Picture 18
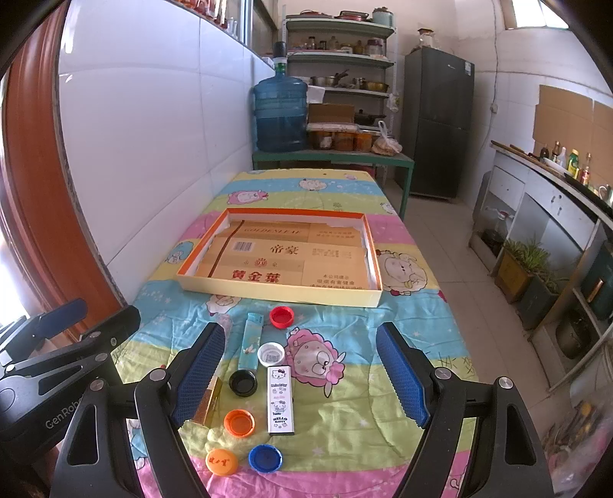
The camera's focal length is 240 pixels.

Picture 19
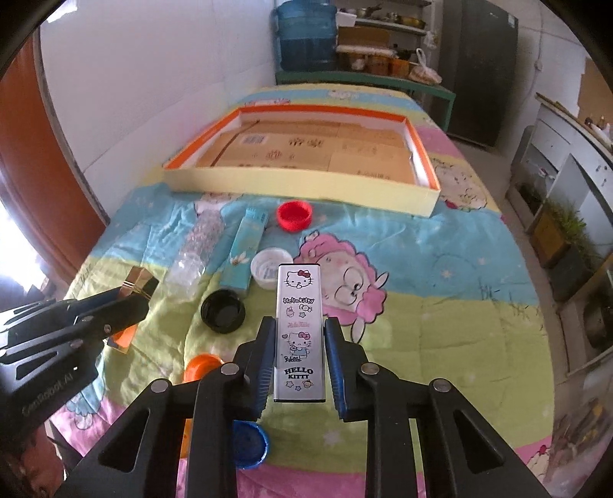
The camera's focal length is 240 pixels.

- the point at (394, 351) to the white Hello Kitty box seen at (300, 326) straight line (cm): 6.8
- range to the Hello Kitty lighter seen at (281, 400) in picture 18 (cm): 20.6
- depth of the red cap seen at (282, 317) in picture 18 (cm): 30.6
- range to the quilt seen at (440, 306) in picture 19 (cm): 15.2
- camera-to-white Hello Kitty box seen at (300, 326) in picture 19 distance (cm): 11.7
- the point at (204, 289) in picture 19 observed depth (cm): 17.1
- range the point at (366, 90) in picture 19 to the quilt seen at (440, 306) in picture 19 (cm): 68.1
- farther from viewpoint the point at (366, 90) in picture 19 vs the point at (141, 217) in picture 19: point at (366, 90) in picture 19
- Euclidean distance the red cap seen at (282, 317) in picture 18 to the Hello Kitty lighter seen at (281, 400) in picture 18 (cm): 11.9
